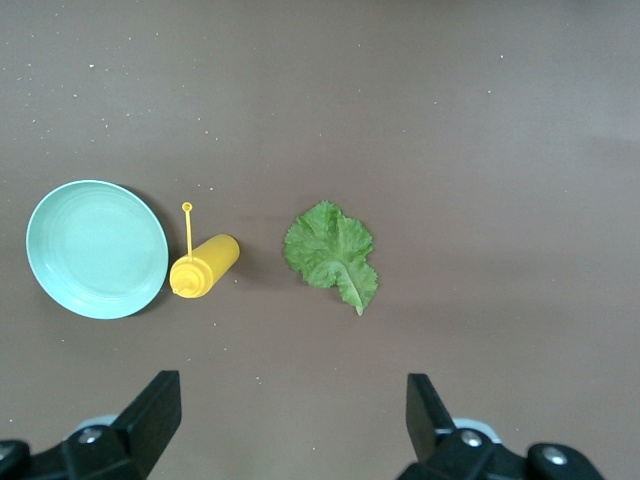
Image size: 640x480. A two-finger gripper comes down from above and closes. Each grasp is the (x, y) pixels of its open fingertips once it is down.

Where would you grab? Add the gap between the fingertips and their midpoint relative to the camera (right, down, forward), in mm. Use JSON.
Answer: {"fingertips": [[162, 276], [231, 267]], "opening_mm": 80, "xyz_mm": [-142, 34, 435]}

